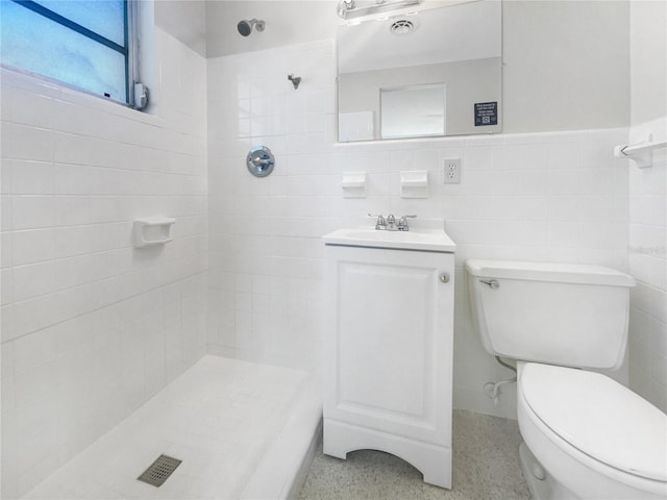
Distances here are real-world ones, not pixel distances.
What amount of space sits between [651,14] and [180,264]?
2.36 metres

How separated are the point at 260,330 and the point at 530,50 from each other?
199 centimetres

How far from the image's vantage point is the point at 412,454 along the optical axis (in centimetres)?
117

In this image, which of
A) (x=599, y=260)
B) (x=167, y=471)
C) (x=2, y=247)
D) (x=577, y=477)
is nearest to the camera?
(x=577, y=477)

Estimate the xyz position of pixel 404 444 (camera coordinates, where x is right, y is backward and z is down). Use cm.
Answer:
(27, -118, 73)

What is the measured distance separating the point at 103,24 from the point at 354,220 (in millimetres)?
1474

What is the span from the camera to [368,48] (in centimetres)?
161

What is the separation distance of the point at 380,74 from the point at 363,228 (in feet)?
2.61

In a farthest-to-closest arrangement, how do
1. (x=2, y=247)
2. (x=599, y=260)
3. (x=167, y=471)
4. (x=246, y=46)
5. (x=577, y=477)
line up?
(x=246, y=46) → (x=599, y=260) → (x=167, y=471) → (x=2, y=247) → (x=577, y=477)

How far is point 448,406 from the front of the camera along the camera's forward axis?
3.67ft

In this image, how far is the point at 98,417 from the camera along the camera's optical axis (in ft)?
4.24

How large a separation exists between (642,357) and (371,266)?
1.20 metres

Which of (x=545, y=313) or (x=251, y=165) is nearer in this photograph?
(x=545, y=313)

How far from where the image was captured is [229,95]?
73.0 inches

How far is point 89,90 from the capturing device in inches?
51.9

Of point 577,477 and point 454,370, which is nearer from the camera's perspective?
point 577,477

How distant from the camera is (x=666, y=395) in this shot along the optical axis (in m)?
1.15

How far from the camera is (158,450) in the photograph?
4.09 ft

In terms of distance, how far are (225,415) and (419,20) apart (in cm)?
212

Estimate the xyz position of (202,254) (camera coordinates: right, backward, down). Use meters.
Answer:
(-0.81, -1.92, 0.03)

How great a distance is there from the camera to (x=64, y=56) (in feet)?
4.06

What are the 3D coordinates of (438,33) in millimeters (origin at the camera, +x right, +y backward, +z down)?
(508, -1512, -1049)
